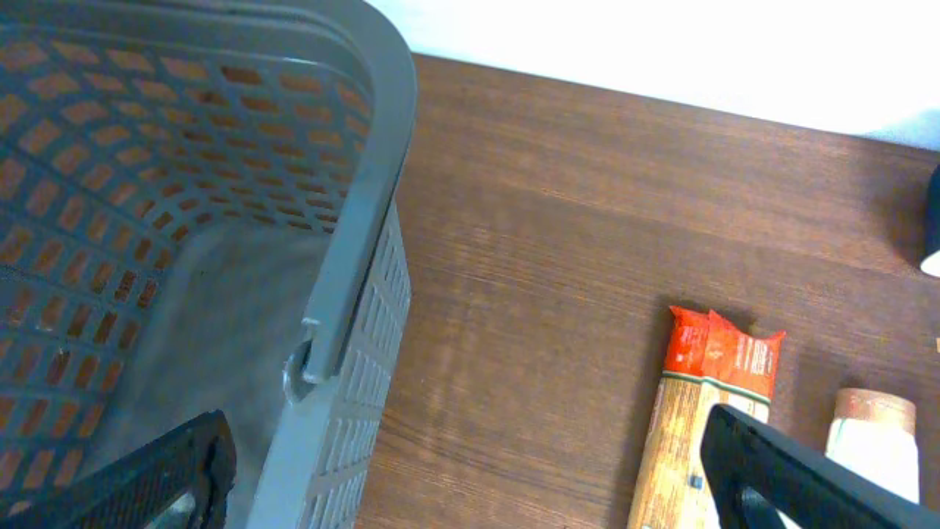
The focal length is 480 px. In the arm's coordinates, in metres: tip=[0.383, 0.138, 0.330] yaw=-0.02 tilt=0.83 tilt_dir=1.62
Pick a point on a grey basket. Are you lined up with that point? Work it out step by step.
Grey basket: at (207, 118)
Spot straight below the gripper: (496, 449)
Offset right in the image: about -0.185 m
Offset up in the image: about 0.199 m
Image right, in the arm's axes = (cos(yaw), sin(yaw)) = (cos(-0.02), sin(-0.02)) = (1.000, -0.020)
Image up, in the arm's axes = (-sin(yaw), cos(yaw)) = (0.020, 1.000)
Move = offset right * image right + offset up * image up = -0.185 * (1.000, -0.020) + 0.199 * (0.020, 1.000) = (-0.181, 0.203) m
Goal = tip + move = (0.383, 0.138) + (-0.181, 0.203) = (0.202, 0.341) m
Distance to move = sqrt((-0.181)^2 + 0.203^2) = 0.272 m
Lined up (within 0.02 m)? 0.272 >= 0.02, so no
